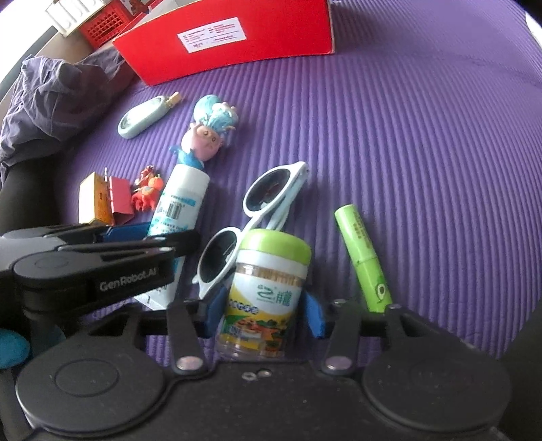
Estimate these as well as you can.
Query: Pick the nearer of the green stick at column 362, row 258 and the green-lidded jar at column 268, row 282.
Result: The green-lidded jar.
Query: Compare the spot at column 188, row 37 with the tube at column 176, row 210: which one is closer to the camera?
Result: The tube at column 176, row 210.
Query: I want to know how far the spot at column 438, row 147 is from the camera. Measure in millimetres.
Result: Roughly 174 millimetres.
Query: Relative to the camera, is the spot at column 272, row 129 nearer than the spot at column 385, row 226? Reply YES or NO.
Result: NO.
